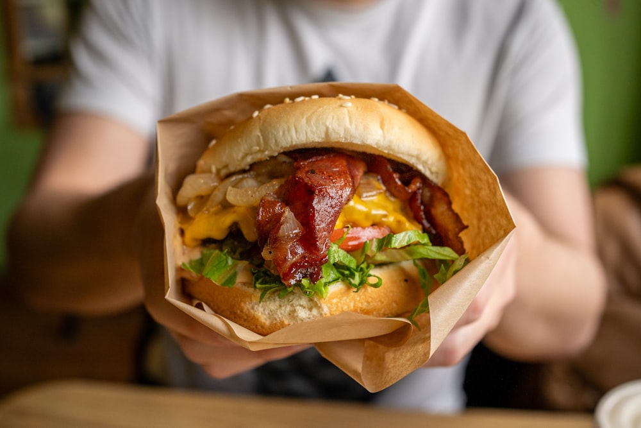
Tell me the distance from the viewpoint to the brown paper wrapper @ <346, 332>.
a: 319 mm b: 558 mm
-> a
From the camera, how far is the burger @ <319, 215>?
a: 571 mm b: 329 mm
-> b
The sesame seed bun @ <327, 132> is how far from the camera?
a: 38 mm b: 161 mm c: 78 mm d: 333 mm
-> d
